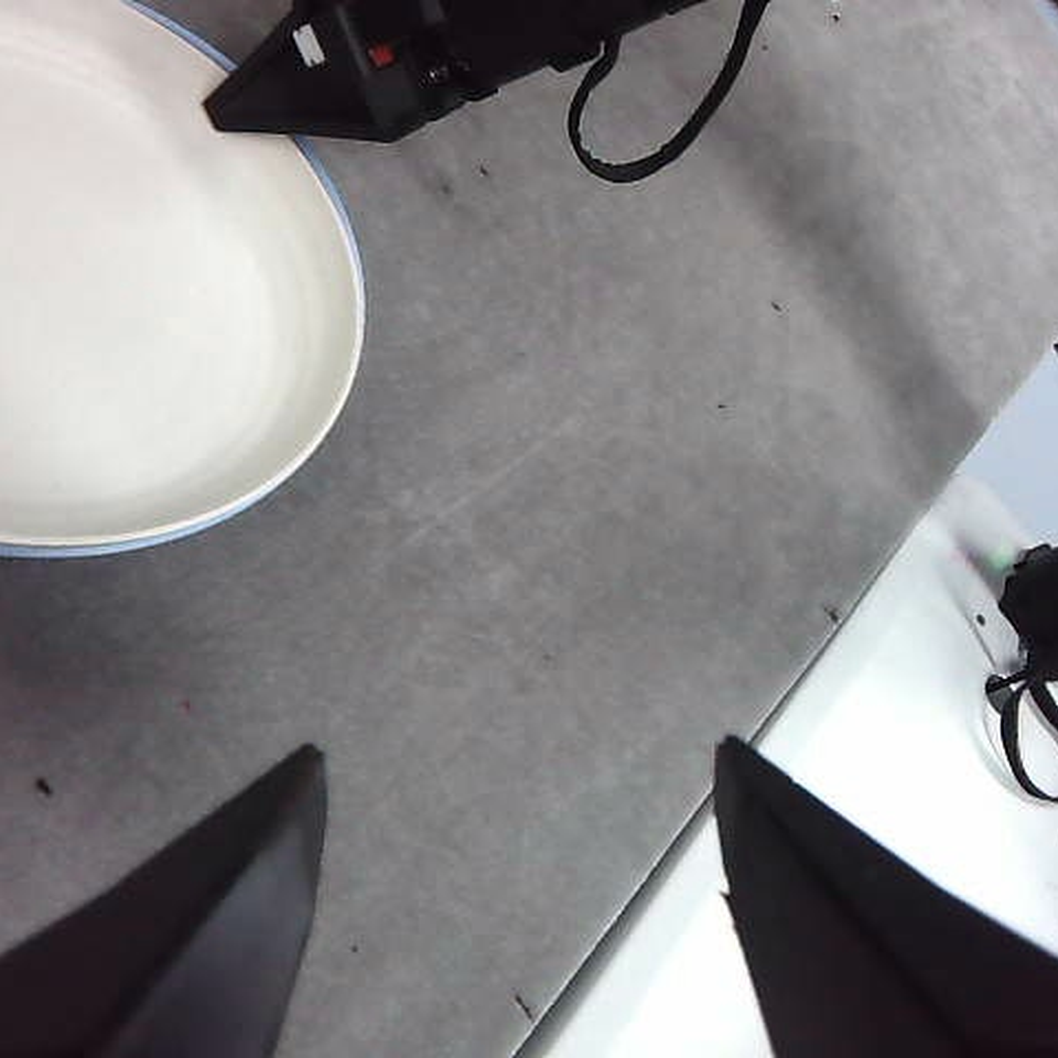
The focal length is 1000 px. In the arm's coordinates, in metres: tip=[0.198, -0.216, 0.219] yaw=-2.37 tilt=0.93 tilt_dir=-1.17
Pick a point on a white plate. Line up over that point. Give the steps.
White plate: at (89, 303)
Going straight down, the gripper lands at: (220, 939)
Offset right in the image ≈ -0.069 m
Offset up in the image ≈ 0.174 m
Image right, in the arm's axes = (cos(yaw), sin(yaw)) = (cos(-2.37), sin(-2.37)) = (-0.717, -0.697)
Image up, in the arm's axes = (-sin(yaw), cos(yaw)) = (0.697, -0.717)
Move = offset right * image right + offset up * image up = -0.069 * (-0.717, -0.697) + 0.174 * (0.697, -0.717) = (0.171, -0.077) m
New position = tip + move = (0.198, -0.216) + (0.171, -0.077) = (0.369, -0.293) m
Distance to move = sqrt(0.171^2 + (-0.077)^2) = 0.188 m
Lined up before moving (within 0.02 m)? 0.188 >= 0.02, so no
